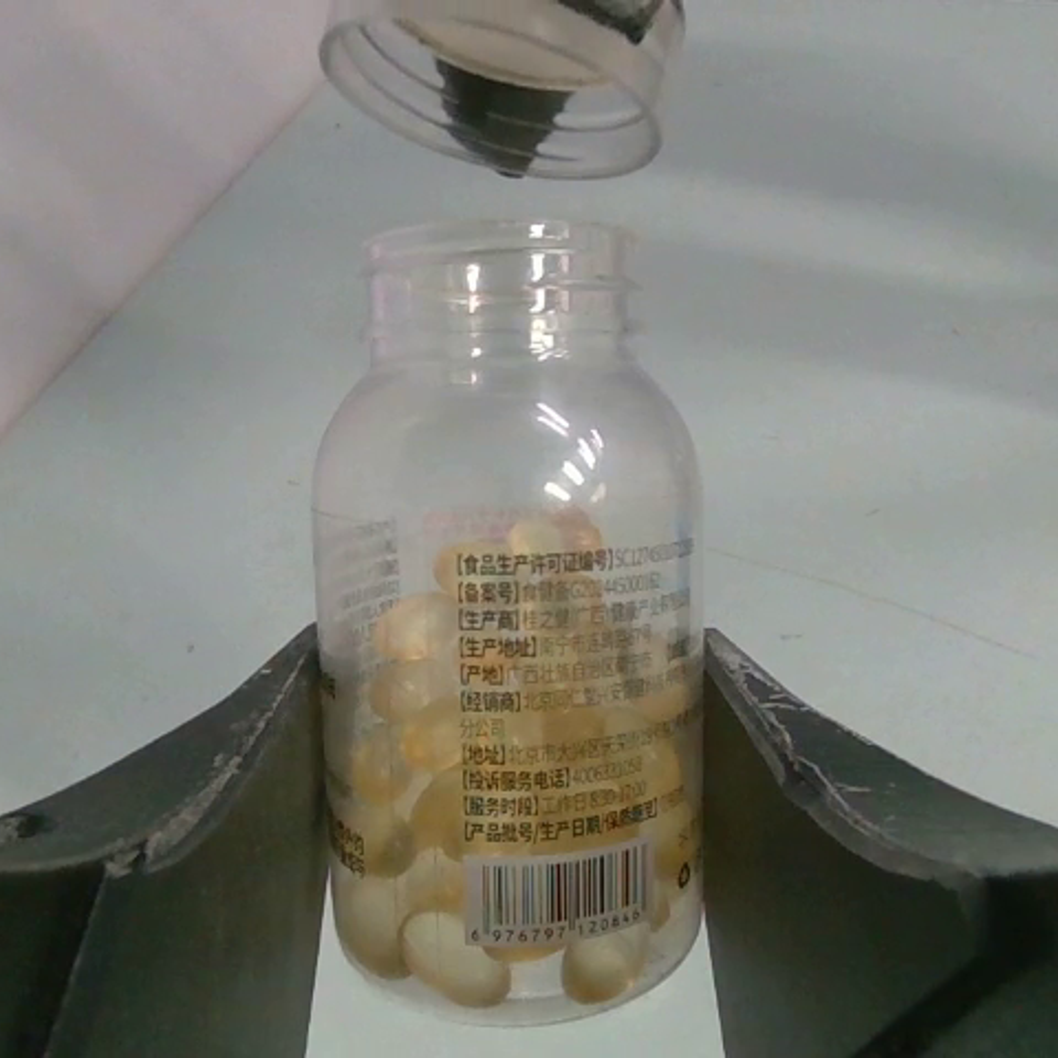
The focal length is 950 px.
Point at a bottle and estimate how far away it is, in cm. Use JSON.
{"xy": [505, 468], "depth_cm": 10.6}
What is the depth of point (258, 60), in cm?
70.8
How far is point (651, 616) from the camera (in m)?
0.109
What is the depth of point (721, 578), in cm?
42.3
